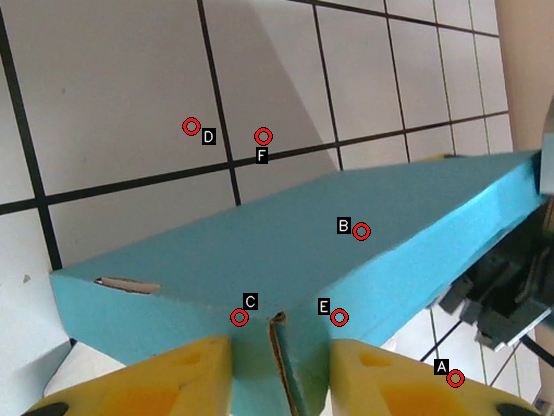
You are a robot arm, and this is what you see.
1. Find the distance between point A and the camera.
Around 72 millimeters
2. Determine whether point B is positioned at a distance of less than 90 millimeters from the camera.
No
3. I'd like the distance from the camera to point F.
Around 258 millimeters
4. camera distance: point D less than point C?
No
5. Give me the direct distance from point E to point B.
Around 46 millimeters
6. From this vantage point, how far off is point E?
Around 99 millimeters
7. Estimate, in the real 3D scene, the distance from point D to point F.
Around 52 millimeters
